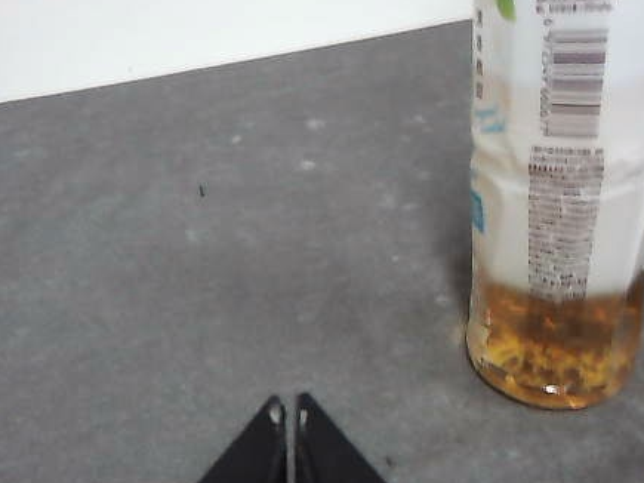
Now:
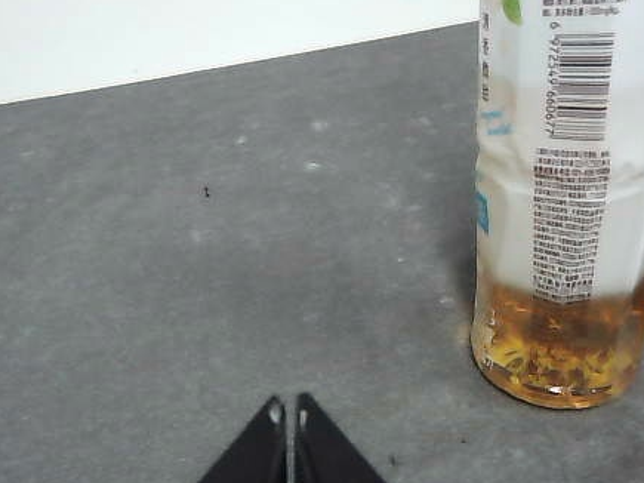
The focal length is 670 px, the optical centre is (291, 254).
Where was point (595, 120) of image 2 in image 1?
[589, 118]
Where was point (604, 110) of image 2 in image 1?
[598, 107]
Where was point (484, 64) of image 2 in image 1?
[479, 61]
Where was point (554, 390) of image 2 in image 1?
[549, 389]
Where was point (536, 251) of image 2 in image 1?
[531, 249]
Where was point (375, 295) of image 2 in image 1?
[371, 294]
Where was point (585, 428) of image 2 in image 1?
[581, 428]
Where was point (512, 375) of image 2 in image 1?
[508, 375]
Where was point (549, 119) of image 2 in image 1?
[544, 116]
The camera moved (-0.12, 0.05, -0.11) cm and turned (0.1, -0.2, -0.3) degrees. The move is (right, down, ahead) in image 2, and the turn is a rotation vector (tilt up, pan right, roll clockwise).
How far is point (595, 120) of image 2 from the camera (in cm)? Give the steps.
In image 1: (589, 118)
Lens distortion: small
With the camera's turn undone = (589, 118) rotated by (-0.1, 0.2, 0.3) degrees = (592, 121)
Shift in x = 592 - 595 = -3 px, too small to triangulate
Depth by eye ≈ 19.7 cm
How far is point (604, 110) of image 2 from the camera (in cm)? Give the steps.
In image 1: (598, 107)
Lens distortion: small
With the camera's turn undone = (598, 107) rotated by (-0.1, 0.2, 0.3) degrees = (601, 110)
Shift in x = 601 - 604 = -3 px, too small to triangulate
Depth by eye ≈ 19.5 cm
